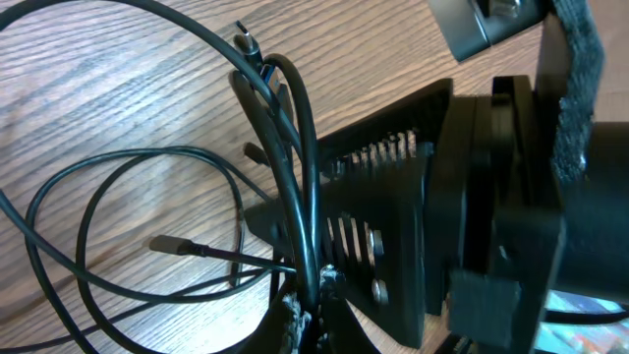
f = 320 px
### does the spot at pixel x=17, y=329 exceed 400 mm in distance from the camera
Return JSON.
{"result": false}

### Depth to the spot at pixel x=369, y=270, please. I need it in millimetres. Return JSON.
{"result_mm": 108}

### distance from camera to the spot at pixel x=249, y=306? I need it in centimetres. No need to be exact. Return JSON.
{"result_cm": 30}

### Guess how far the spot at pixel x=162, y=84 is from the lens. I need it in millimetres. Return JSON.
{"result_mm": 261}

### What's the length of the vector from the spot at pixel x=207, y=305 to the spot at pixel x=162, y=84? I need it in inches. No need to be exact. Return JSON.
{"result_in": 8}

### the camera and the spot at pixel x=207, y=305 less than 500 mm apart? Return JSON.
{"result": true}

